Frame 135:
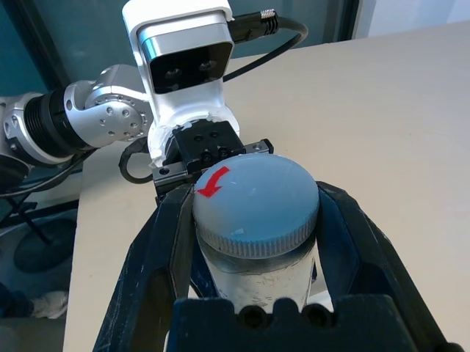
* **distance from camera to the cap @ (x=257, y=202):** 4.1 inches
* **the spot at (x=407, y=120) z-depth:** 19.5 inches
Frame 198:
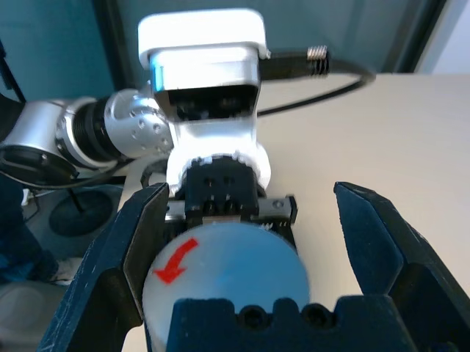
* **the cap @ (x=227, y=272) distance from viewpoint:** 3.7 inches
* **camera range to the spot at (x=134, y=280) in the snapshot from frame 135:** 2.9 inches
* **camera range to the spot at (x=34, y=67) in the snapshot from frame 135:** 40.0 inches
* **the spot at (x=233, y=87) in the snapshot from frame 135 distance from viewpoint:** 24.3 inches
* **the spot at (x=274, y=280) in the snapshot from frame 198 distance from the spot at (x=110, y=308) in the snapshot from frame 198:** 2.0 inches
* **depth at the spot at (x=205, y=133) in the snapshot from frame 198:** 6.7 inches
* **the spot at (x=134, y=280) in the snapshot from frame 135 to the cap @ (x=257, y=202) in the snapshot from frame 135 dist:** 1.9 inches
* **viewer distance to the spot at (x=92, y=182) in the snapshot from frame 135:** 15.6 inches
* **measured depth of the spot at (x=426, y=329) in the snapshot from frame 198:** 2.9 inches
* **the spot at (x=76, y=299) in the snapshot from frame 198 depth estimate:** 2.6 inches
